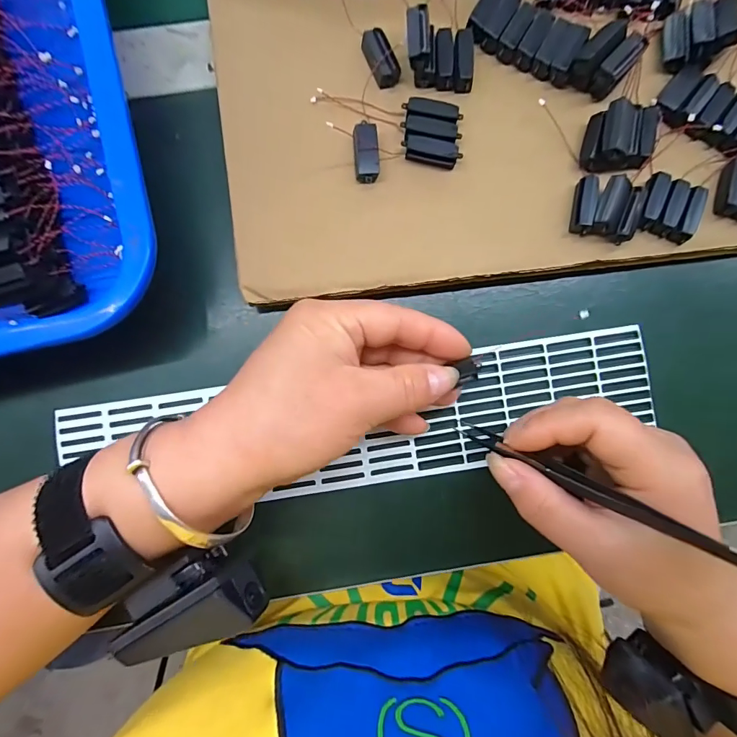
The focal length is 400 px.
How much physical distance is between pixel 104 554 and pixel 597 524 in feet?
0.638

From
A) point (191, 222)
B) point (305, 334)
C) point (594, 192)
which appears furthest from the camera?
point (191, 222)

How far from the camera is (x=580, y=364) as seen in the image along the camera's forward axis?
0.236m

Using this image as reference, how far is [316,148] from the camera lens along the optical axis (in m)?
0.218

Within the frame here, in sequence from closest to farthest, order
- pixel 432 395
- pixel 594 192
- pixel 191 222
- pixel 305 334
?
pixel 305 334 → pixel 432 395 → pixel 594 192 → pixel 191 222

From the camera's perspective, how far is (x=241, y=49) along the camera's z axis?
0.734ft

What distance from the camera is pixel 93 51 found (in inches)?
7.37

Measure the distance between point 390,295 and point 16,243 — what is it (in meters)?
0.186

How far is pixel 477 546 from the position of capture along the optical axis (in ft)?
0.777

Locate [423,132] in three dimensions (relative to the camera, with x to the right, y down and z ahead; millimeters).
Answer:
(29, -124, 212)

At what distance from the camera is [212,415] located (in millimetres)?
160

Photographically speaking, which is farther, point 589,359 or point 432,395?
point 589,359

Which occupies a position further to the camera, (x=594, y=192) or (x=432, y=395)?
(x=594, y=192)

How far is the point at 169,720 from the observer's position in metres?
0.178

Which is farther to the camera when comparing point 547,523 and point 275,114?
point 275,114

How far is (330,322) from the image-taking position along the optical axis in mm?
166

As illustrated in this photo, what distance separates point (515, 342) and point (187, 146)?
0.223m

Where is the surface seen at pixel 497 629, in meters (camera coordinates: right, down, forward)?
(0.067, 0.137, 0.212)

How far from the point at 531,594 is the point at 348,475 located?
0.600ft

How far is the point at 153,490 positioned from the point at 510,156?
236 millimetres

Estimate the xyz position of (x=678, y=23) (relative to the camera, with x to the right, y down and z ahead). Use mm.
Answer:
(168, -187, 219)

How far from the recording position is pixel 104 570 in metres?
0.151

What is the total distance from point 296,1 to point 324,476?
266mm
